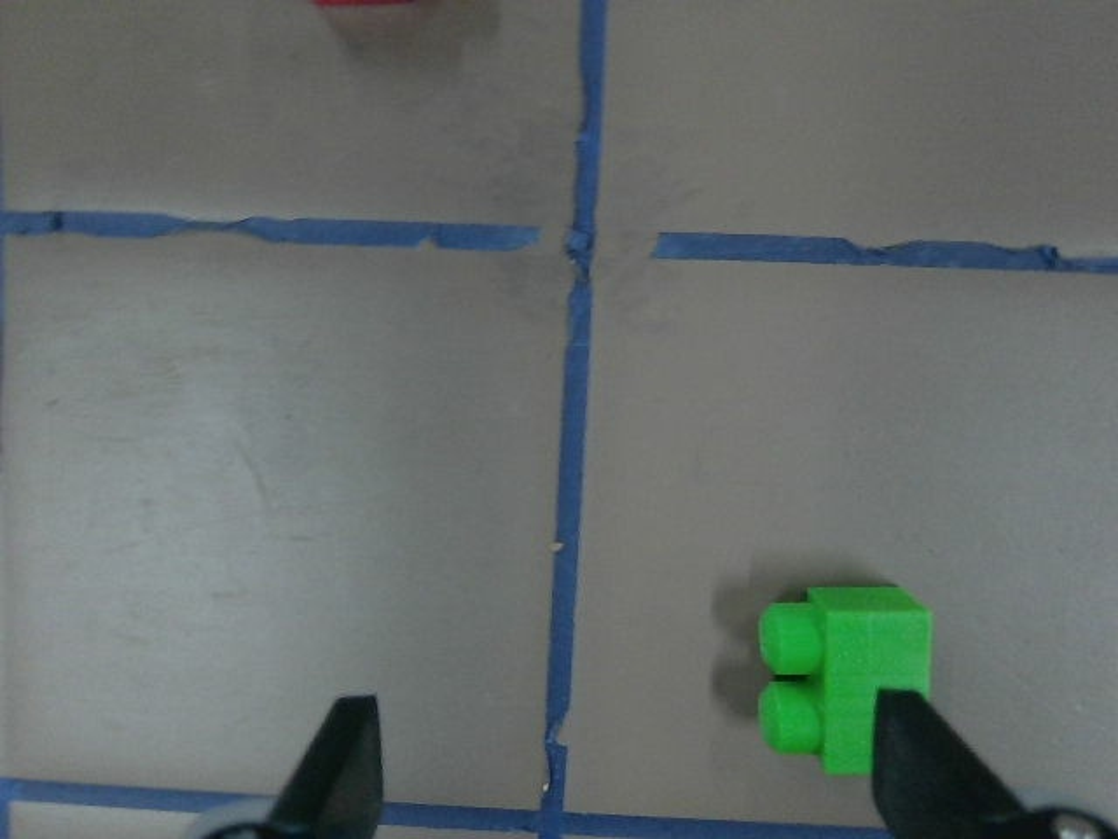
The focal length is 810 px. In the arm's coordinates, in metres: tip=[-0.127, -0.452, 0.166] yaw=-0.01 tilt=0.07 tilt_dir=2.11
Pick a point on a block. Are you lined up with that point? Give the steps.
Block: at (841, 645)
Spot straight below the gripper: (610, 545)
Gap right in the picture ~ 0.081 m
Gap up in the picture ~ -0.031 m
Picture right, in the arm's axes = (cos(yaw), sin(yaw)) = (cos(-0.01), sin(-0.01)) = (1.000, -0.010)
Picture up, in the arm's axes = (-sin(yaw), cos(yaw)) = (0.010, 1.000)
Move = gap right * picture right + gap up * picture up = 0.081 * (1.000, -0.010) + (-0.031) * (0.010, 1.000) = (0.081, -0.032) m
New position = tip + move = (-0.127, -0.452) + (0.081, -0.032) = (-0.046, -0.484) m
Length of the move = sqrt(0.081**2 + (-0.032)**2) = 0.087 m
Lined up (within 0.02 m)? 0.087 >= 0.02, so no
